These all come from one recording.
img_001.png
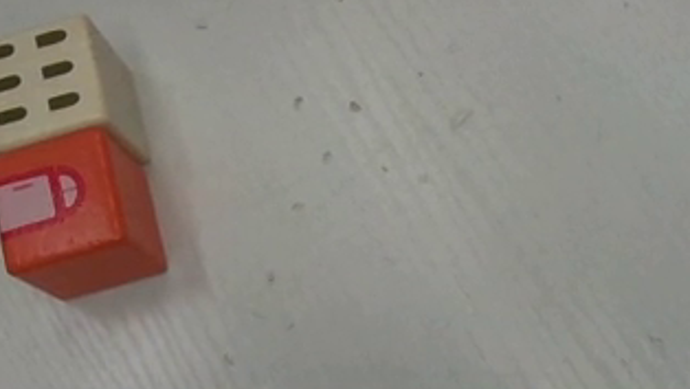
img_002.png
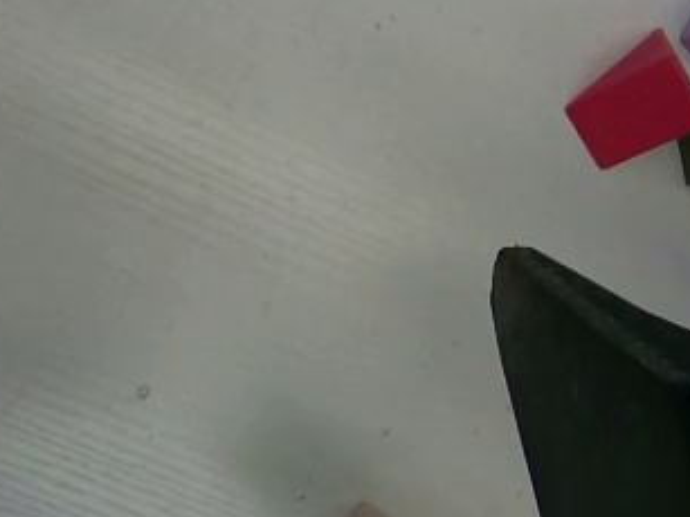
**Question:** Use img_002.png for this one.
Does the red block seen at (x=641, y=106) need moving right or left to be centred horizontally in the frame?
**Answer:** left

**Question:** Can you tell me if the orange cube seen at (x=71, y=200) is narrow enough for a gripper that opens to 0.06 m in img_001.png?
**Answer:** Yes

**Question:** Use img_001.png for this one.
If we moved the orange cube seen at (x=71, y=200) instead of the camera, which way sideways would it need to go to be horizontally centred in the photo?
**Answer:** right

